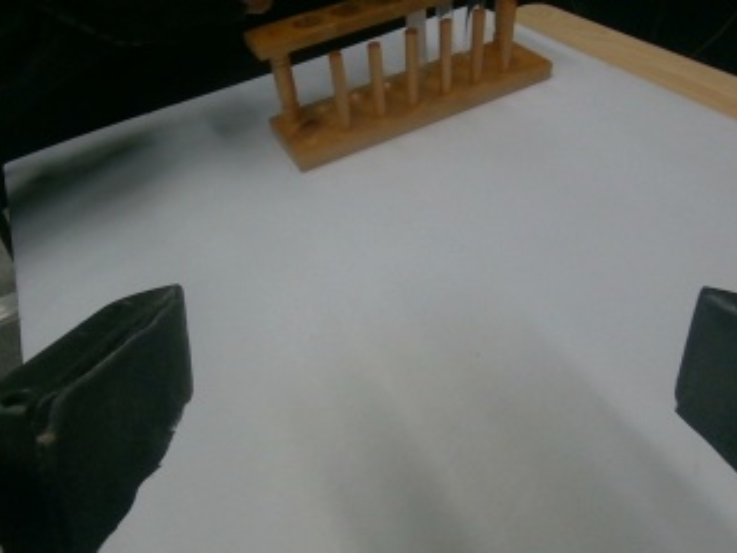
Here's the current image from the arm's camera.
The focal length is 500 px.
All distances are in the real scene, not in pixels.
What is the Euclidean distance between the spot at (224, 418) and the spot at (565, 70)?
about 40.6cm
What distance is the spot at (565, 70) from the camera at?
about 44.4cm
Need the farther of the spot at (689, 167) and the spot at (84, 459) from the camera.
the spot at (689, 167)
What is the depth value of the spot at (494, 173)?
about 35.6cm
In three-dimensional space, how far apart are the spot at (494, 173) and the spot at (689, 167)?
about 13.2cm
Who's farther from the camera here, the spot at (224, 418) or the spot at (728, 353)?
the spot at (224, 418)
